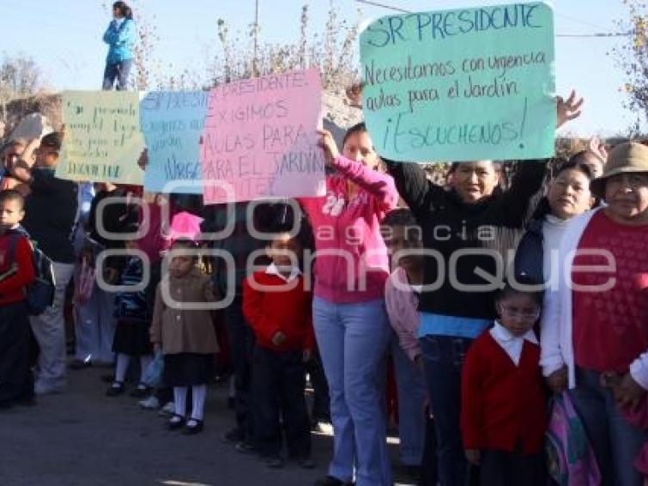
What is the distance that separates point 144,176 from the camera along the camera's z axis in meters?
7.09

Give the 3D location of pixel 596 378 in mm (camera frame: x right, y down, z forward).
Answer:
(1091, 540, 3954)

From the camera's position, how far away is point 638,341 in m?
3.85

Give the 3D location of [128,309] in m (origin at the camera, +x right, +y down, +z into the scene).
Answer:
(-1.58, 0.54, 8.03)

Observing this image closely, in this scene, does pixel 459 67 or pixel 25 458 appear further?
pixel 25 458

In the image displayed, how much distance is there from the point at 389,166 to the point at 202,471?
241 cm

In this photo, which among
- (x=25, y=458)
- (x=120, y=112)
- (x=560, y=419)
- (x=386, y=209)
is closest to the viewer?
(x=560, y=419)

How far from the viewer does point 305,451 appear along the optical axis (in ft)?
20.3

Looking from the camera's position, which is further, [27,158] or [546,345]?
[27,158]

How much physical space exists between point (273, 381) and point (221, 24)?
11.4m

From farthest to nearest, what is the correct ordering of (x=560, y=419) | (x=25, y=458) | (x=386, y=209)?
(x=25, y=458) → (x=386, y=209) → (x=560, y=419)

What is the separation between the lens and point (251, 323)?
6167mm

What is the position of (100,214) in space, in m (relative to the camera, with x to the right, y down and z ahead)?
(-1.82, -0.23, 8.11)

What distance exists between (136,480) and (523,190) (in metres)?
2.91

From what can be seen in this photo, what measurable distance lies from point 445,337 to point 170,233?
386cm

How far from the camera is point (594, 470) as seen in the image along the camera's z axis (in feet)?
12.9

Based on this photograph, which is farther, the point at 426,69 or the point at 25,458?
the point at 25,458

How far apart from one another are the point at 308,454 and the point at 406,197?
222 cm

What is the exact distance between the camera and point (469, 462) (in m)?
4.49

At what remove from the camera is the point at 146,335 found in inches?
316

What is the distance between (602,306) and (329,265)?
172 cm

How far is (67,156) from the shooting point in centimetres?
767

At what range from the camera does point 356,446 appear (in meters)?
5.35
